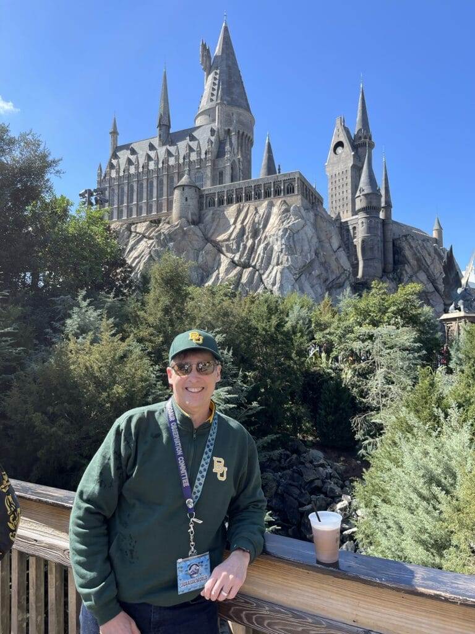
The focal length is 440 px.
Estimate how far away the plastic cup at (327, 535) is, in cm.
187.1
